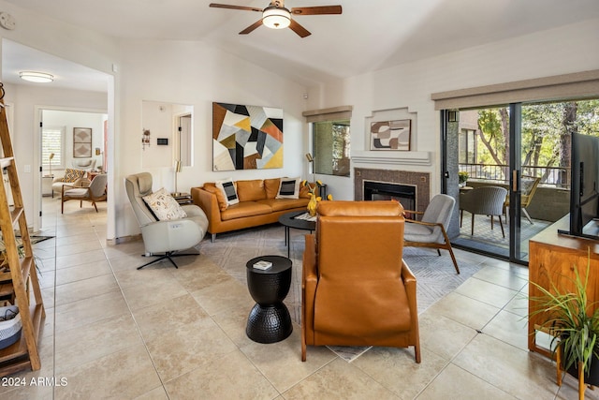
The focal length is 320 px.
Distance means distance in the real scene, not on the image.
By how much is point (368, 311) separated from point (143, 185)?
342 cm

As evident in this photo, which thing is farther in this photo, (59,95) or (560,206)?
(59,95)

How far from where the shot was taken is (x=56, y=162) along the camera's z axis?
9477 mm

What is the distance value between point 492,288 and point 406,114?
285 centimetres

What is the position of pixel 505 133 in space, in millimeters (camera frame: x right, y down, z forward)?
(2555, -823, 4020)

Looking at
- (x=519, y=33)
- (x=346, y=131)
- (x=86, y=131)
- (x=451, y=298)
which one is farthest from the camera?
(x=86, y=131)

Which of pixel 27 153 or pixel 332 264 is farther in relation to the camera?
pixel 27 153

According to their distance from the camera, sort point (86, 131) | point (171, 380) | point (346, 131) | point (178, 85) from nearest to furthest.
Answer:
point (171, 380) < point (178, 85) < point (346, 131) < point (86, 131)

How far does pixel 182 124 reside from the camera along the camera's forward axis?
5688mm

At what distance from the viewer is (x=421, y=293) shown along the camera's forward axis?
3.13 metres

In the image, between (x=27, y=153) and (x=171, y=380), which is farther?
(x=27, y=153)

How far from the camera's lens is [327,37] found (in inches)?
183

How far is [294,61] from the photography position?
5652mm

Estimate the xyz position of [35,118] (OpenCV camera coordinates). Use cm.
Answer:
(-444, -137, 545)

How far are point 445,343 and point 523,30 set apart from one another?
11.3 ft

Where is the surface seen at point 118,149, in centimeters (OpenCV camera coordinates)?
(-264, -74, 474)

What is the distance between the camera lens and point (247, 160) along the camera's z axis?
608 centimetres

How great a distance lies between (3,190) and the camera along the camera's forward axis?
75.0 inches

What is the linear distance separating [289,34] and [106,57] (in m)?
2.56

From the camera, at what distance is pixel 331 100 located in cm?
626

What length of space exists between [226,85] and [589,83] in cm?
498

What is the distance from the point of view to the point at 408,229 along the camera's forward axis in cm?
392

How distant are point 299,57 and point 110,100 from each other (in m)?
2.98
